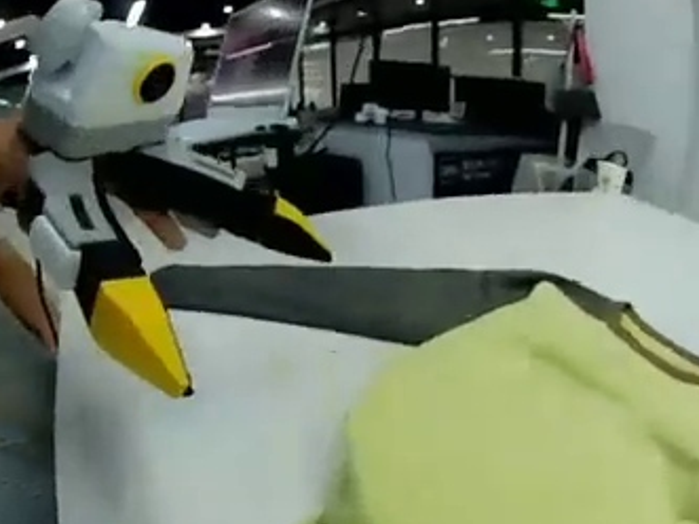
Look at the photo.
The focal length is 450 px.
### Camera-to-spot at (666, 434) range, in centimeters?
roughly 19.3 cm

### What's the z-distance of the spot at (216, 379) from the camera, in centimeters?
roughly 26.9 cm

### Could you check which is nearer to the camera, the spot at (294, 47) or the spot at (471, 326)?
the spot at (471, 326)

